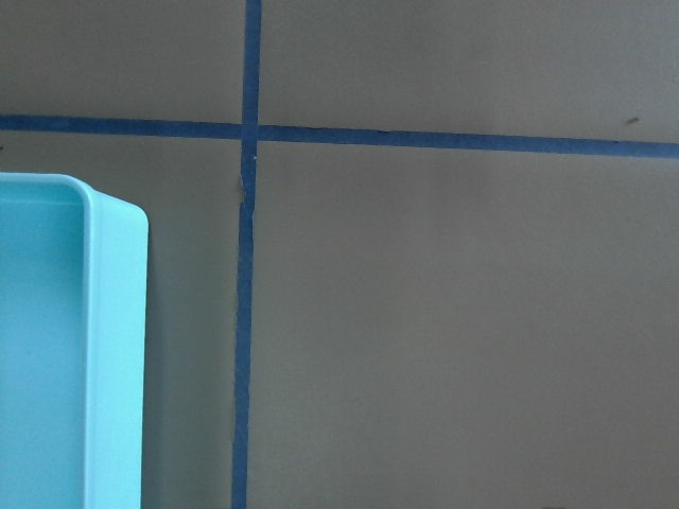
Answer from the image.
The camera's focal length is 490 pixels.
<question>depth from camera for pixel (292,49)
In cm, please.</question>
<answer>32.4 cm</answer>
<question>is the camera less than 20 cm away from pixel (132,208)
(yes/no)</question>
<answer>no</answer>
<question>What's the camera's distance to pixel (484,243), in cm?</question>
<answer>33.4 cm</answer>
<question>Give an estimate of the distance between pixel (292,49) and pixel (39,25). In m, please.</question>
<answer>0.164 m</answer>
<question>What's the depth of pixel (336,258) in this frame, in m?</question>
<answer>0.331 m</answer>
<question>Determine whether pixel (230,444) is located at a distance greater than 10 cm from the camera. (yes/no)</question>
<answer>yes</answer>
